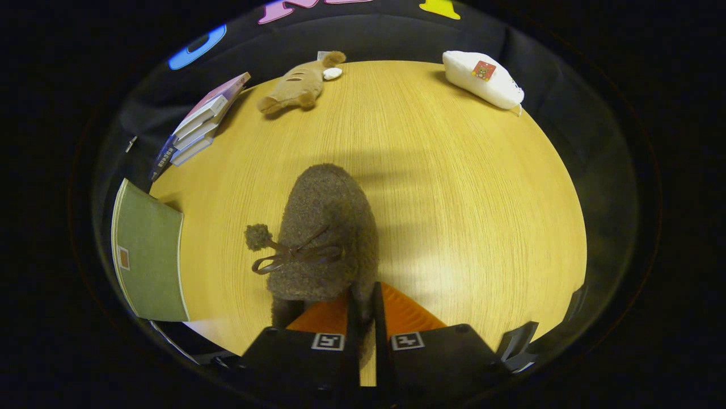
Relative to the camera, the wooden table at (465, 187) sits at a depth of 7.9 in.
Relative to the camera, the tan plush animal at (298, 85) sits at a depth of 9.6 in.
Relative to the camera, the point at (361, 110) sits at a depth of 10.4 in.
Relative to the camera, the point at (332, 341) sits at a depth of 2.4 in.
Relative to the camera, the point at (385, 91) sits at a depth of 11.1 in.
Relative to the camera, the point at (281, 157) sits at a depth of 9.7 in.
